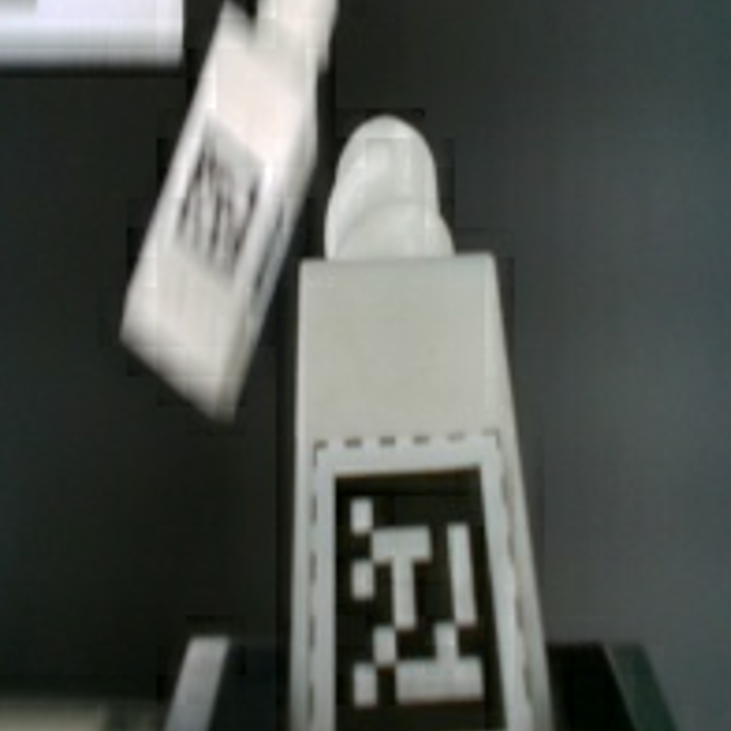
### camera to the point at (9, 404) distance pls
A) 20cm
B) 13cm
A

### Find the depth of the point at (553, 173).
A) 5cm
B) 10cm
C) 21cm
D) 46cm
C

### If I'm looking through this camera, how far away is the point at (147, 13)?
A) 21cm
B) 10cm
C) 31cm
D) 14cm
A

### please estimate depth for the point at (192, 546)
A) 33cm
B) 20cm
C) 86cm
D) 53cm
B

